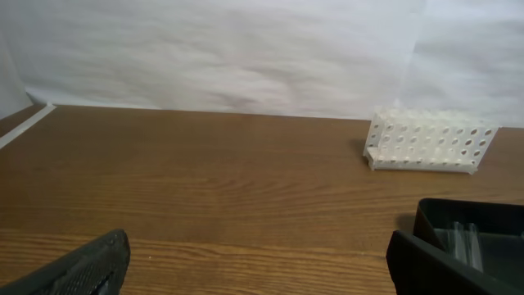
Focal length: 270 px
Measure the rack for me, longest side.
19.4 cm.

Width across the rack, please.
10.2 cm.

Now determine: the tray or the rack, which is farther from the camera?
The rack.

